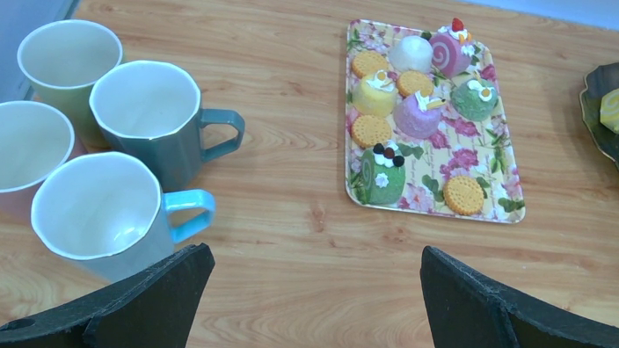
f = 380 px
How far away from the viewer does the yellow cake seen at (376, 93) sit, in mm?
455
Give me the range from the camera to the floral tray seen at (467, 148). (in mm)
477
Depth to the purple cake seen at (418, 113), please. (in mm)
449
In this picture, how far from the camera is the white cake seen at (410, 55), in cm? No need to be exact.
50
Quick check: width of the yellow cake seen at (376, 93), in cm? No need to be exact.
5
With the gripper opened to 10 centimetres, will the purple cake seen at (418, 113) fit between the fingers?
yep
